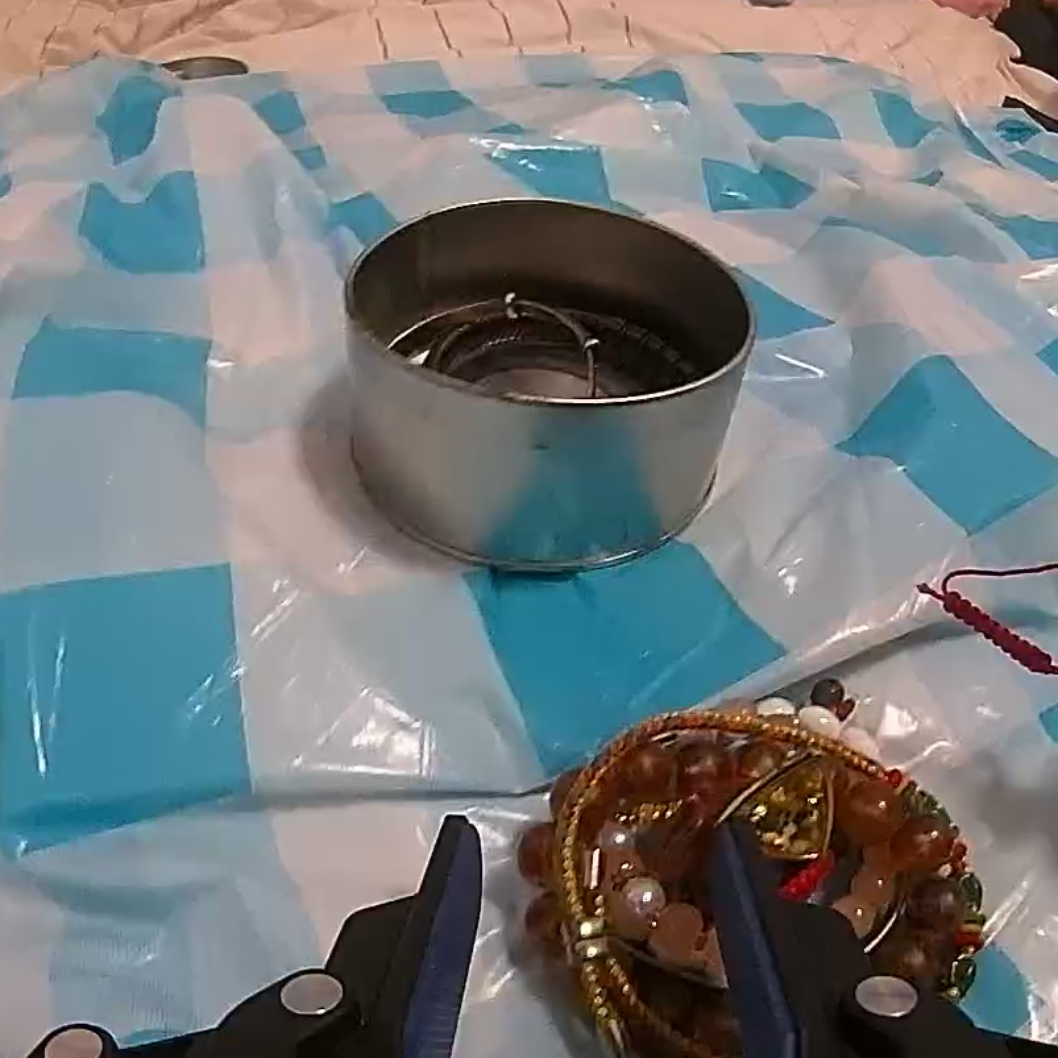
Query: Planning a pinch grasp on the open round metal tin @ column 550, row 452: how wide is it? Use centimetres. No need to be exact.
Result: Just about 9 cm.
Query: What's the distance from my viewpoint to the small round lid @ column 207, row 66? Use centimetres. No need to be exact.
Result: That's 45 cm.
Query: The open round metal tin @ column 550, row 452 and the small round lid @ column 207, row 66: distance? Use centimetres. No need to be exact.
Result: 57 cm
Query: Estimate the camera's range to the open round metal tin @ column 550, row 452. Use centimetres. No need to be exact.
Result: Depth: 16 cm.
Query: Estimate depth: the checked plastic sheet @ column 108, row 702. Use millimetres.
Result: Roughly 137 mm from the viewpoint.
